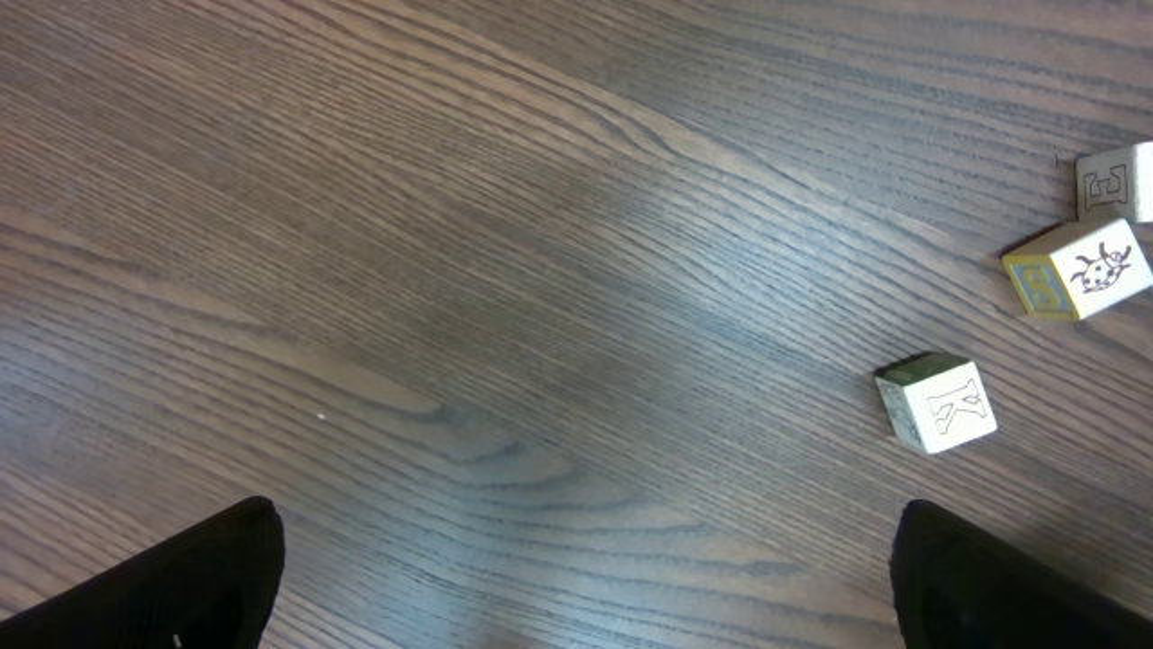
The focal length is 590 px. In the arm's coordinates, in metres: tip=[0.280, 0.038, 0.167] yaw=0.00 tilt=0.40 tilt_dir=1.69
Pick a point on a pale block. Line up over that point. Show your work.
Pale block: pixel (1114, 172)
Where the gripper would land: (595, 377)
Error right in the image ≈ 0.206 m
Error up in the image ≈ 0.090 m
Image right, in the arm's axes = (cos(yaw), sin(yaw)) = (cos(0.00), sin(0.00)) = (1.000, 0.000)
Image up, in the arm's axes = (-sin(yaw), cos(yaw)) = (0.000, 1.000)
Move = error right × image right + error up × image up = 0.206 × (1.000, 0.000) + 0.090 × (0.000, 1.000) = (0.206, 0.090) m
New position = tip + move = (0.280, 0.038) + (0.206, 0.090) = (0.486, 0.128) m
Distance to move = √(0.206² + 0.090²) = 0.225 m
Lined up to begin with (within 0.02 m)? 0.225 ≥ 0.02, so no
